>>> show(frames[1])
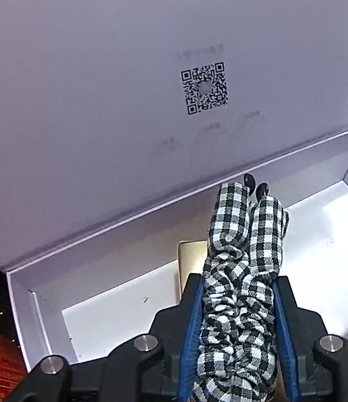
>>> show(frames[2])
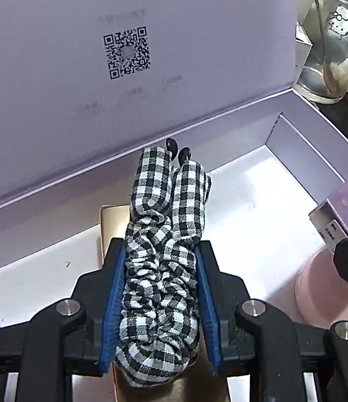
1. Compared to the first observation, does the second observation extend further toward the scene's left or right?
Right.
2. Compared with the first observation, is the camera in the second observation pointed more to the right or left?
Right.
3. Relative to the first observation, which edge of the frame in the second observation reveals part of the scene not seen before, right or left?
Right.
